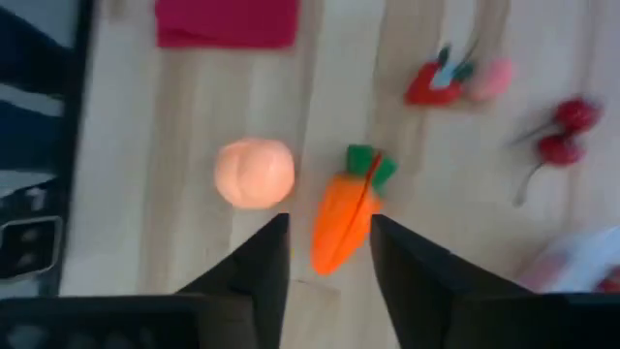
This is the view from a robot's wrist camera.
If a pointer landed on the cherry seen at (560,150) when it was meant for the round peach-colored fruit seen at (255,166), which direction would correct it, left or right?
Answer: left
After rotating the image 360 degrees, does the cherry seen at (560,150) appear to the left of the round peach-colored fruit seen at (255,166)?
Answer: no
